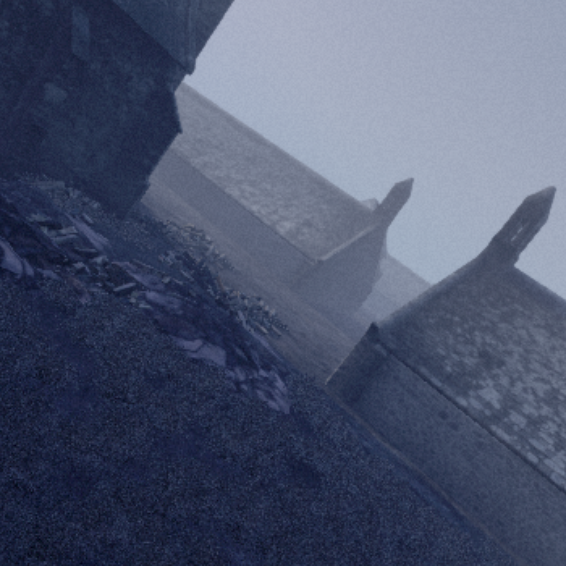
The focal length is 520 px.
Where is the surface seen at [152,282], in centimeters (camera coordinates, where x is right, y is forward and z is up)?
(-428, 1729, -4)

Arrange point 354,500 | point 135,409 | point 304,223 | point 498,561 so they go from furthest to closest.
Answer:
point 304,223 → point 498,561 → point 354,500 → point 135,409

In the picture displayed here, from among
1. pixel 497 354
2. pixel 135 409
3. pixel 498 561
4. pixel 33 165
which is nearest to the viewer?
pixel 135 409

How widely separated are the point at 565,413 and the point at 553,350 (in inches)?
126

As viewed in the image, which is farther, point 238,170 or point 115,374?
point 238,170

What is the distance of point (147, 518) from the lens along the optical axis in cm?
696

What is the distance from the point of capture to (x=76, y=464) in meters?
7.34

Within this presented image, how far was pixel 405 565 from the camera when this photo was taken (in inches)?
413

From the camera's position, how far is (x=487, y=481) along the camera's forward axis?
1817cm

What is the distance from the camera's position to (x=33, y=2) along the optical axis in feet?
54.2

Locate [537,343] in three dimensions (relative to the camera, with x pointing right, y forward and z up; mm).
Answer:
(10922, 21687, -2649)

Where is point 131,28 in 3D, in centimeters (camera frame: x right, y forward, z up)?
(-529, 1917, 889)

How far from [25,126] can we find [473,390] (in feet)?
59.8

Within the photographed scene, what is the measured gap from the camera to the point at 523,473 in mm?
17730

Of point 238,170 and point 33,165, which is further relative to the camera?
point 238,170

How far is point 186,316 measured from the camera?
16.1 metres

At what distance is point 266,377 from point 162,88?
40.7 ft

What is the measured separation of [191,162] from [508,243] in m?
31.1

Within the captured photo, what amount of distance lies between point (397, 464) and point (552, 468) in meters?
5.45

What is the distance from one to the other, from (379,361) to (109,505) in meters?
14.9

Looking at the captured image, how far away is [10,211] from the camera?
1372cm

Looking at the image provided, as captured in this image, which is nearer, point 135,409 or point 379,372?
point 135,409

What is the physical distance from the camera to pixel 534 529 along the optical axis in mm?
17219
